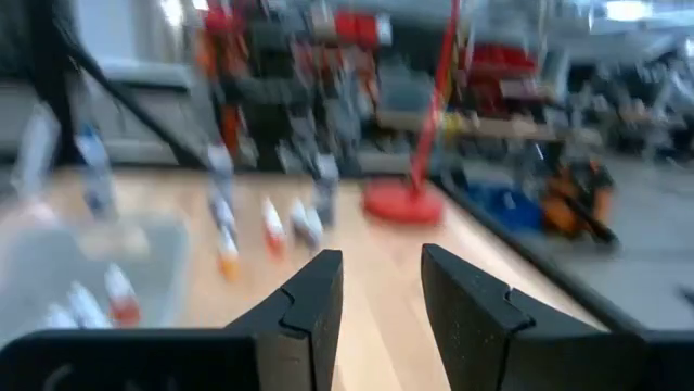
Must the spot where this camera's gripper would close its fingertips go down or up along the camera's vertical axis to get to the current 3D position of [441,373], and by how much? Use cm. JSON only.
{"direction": "down", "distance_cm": 12.7}

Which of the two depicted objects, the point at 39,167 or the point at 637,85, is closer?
the point at 39,167

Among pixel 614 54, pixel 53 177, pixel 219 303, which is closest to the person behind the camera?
pixel 219 303

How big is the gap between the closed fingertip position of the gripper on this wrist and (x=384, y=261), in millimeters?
358

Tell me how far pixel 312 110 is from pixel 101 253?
0.35 metres

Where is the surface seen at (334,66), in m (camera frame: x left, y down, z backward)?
(0.097, -0.915, -2.414)

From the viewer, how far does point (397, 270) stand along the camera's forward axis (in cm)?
44.0

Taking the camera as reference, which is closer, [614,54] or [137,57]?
[614,54]

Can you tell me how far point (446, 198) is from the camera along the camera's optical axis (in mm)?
725

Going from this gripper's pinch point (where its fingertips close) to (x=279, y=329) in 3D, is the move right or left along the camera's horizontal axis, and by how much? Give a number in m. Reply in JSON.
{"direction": "left", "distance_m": 0.022}

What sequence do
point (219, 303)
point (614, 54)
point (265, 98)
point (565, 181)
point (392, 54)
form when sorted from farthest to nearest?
point (614, 54)
point (392, 54)
point (565, 181)
point (265, 98)
point (219, 303)

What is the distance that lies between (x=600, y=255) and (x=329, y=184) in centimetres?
283.5

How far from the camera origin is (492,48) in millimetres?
4017

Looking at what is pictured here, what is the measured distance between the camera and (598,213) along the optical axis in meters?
2.69

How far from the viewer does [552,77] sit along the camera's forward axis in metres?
4.29

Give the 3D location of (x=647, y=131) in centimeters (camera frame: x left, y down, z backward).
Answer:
(-383.9, -86.4, -443.9)

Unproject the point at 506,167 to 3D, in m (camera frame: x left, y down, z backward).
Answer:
(-1.752, -0.349, -3.857)

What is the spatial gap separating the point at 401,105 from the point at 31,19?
6.940 ft

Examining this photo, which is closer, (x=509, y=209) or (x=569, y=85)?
(x=509, y=209)

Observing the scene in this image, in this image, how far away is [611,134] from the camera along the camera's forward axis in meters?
4.45

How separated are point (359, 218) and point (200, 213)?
0.25 m

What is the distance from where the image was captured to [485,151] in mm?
3954

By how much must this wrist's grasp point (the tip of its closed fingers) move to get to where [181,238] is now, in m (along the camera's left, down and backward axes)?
(0.173, 0.019, -0.229)

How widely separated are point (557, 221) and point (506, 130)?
855 millimetres

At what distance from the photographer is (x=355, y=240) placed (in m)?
0.51

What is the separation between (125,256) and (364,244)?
0.29m

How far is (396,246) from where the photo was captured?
504 mm
